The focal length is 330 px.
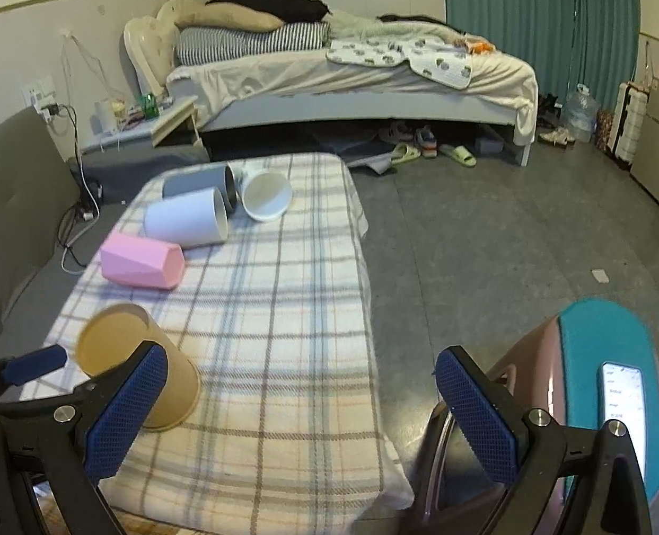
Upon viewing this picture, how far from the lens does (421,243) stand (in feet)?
3.892

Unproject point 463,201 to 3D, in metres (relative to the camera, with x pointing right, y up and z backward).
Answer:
(0.608, 0.290, -1.376)

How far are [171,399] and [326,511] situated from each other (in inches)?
5.94

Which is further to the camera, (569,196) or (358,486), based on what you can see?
(569,196)

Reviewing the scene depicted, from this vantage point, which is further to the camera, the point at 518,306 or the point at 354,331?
the point at 518,306

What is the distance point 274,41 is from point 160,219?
1519mm

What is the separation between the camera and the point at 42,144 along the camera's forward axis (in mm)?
707

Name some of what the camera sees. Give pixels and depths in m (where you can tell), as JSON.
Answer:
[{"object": "phone", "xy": [624, 404]}, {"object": "teal cushion", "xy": [611, 357]}, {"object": "brown stool", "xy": [529, 365], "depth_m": 0.350}]

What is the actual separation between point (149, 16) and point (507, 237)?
2150 millimetres

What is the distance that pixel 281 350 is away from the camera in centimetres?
30.0

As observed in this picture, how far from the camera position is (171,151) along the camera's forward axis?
88.0cm

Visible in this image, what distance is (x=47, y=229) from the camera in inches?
29.22

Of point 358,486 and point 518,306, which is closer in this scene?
point 358,486

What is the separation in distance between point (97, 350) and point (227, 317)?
149mm

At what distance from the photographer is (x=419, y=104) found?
1429mm

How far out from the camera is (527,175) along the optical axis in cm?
155.5

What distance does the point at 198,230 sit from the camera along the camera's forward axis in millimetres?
383

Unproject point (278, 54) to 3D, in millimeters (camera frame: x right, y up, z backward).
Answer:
(-237, 1067, -1377)
